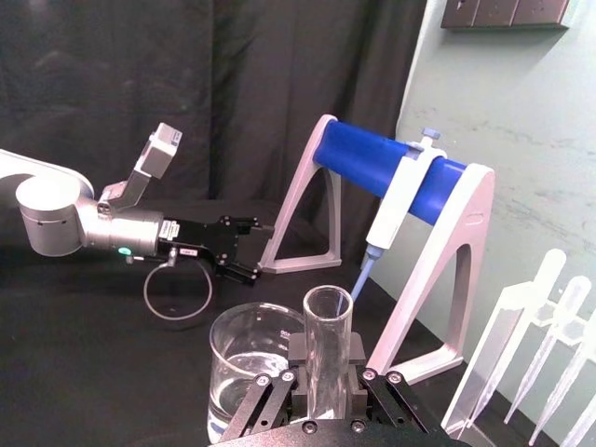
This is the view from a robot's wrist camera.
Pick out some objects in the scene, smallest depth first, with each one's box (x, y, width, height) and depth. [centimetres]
1. glass beaker: [304, 286, 49, 133]; 12.1 cm
2. plastic dropper: [505, 277, 86, 147]; 28.1 cm
3. plastic dropper: [467, 249, 99, 177]; 29.3 cm
4. glass beaker: [208, 303, 97, 140]; 36.0 cm

